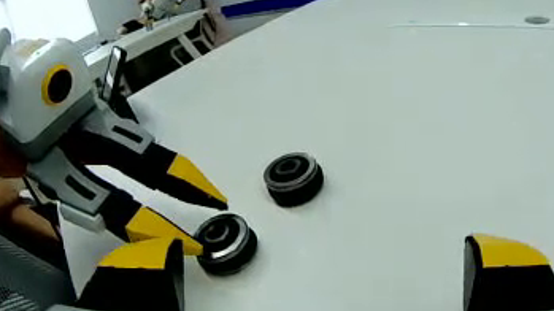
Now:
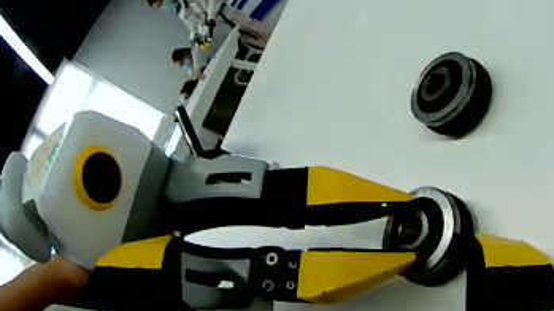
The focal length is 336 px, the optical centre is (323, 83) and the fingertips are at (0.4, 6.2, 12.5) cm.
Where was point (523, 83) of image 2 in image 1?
[341, 200]
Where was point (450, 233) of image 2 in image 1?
[234, 247]
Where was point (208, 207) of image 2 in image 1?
[104, 143]
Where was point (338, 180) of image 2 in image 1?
[191, 169]
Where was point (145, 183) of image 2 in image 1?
[76, 106]
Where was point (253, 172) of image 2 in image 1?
[143, 139]
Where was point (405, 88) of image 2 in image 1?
[274, 155]
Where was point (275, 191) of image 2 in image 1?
[150, 156]
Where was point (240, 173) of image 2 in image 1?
[135, 135]
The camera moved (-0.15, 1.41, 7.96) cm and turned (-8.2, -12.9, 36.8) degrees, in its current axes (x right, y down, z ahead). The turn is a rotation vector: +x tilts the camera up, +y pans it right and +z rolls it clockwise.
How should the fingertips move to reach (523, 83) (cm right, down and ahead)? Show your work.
Same point in image 1: (341, 200)
Lens distortion: too large to triangulate
Depth ≈ 14.0 cm
Right of the camera ≈ 9.5 cm
Down from the camera ≈ 0.0 cm
From the fingertips = (right, down, depth) - fingertips = (9.5, 0.0, 14.0) - (0.4, 6.2, 12.5) = (9.1, -6.2, 1.5) cm
Would closing now pinch that exact spot? no
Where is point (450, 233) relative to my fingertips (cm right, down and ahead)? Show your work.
Same point in image 1: (234, 247)
Lens distortion: too large to triangulate
Depth ≈ 11.5 cm
Right of the camera ≈ 4.9 cm
Down from the camera ≈ 5.9 cm
From the fingertips = (right, down, depth) - fingertips = (4.9, 5.9, 11.5) - (0.4, 6.2, 12.5) = (4.5, -0.3, -1.0) cm
Would closing now pinch that exact spot? maybe
